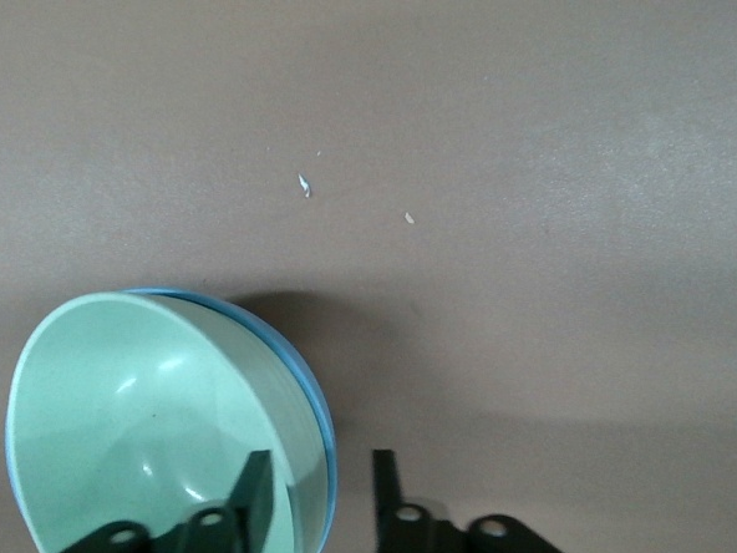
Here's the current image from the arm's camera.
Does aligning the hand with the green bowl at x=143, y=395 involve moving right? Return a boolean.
false
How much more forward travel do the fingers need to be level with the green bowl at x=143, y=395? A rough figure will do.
Around 5 cm forward.
